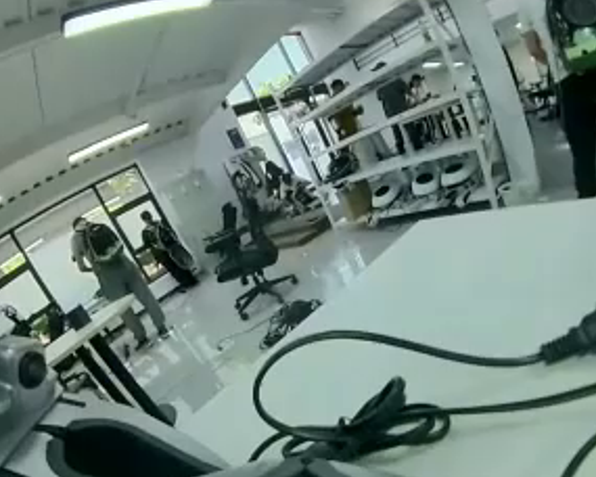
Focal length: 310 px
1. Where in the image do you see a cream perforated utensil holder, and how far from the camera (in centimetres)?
I can't answer that: there isn't a cream perforated utensil holder in the photo.
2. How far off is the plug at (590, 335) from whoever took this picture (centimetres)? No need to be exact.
12 centimeters
